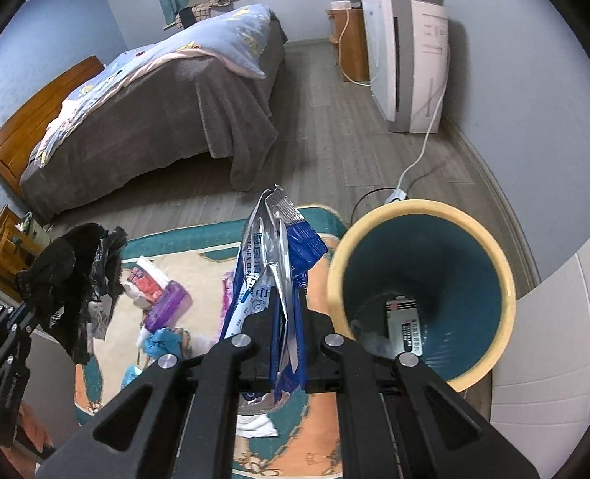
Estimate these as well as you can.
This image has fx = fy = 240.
The z-distance from the camera to the patterned rug @ [321, 429] is 197 millimetres.
The z-distance from the camera to the white appliance @ [406, 57] is 562 millimetres.
The z-distance from the camera to the yellow-rimmed teal bin @ [425, 218] is 308 millimetres.
The z-distance from the camera to the bed @ [156, 114] is 592 millimetres.
The z-distance from the camera to the spot at [124, 97] is 536 millimetres.
The z-distance from the camera to the spot at [206, 323] is 302 millimetres.
